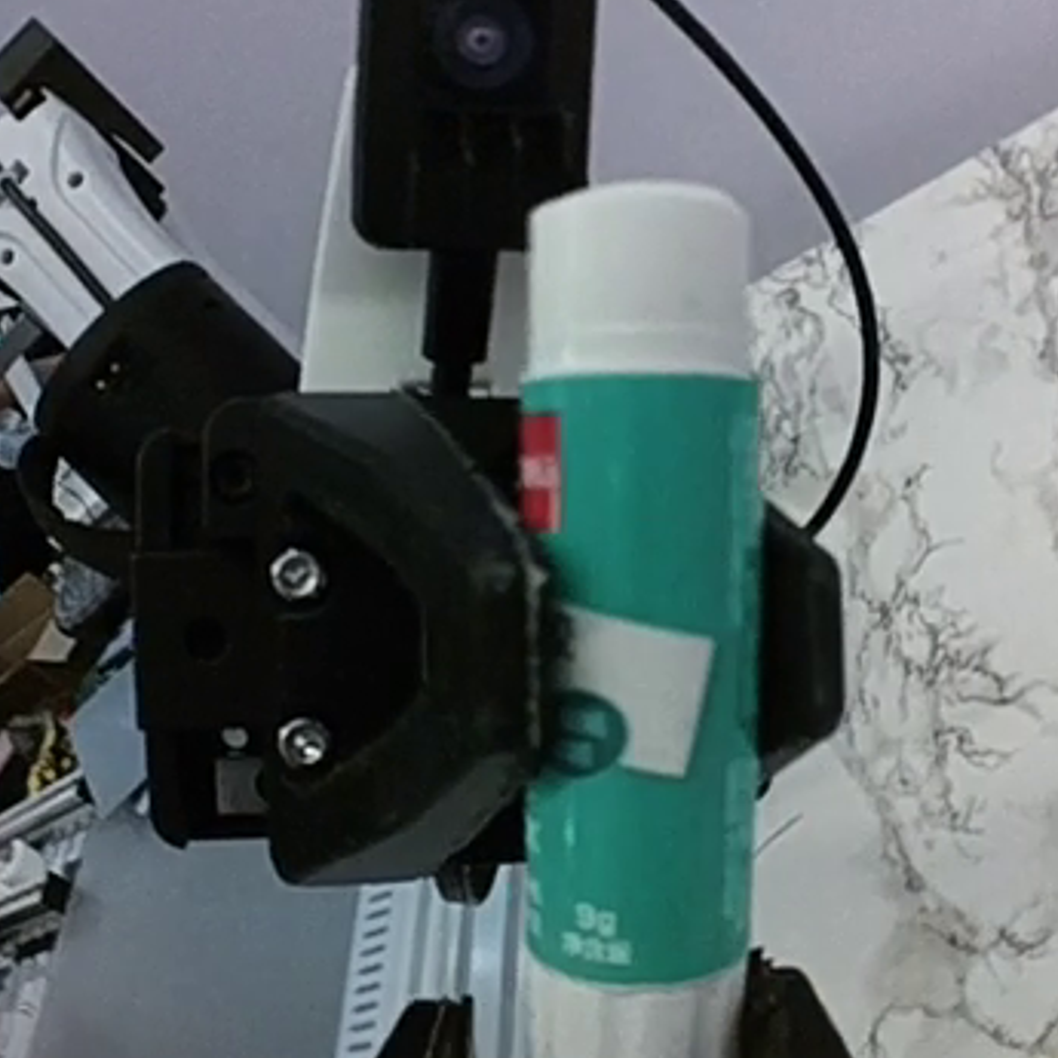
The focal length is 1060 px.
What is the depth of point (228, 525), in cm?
14.2
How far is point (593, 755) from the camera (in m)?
0.078
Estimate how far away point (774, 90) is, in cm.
66.5
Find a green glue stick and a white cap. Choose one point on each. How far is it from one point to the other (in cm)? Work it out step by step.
Green glue stick: pixel (642, 501), depth ≈ 7.7 cm
White cap: pixel (636, 271), depth ≈ 7.7 cm
Offset across the image ≈ 1.7 cm
Depth offset = 7.7 - 7.7 = 0.0 cm
Total distance = √(offset across the image² + depth offset²) = √(1.7² + 0.0²) = 1.7 cm
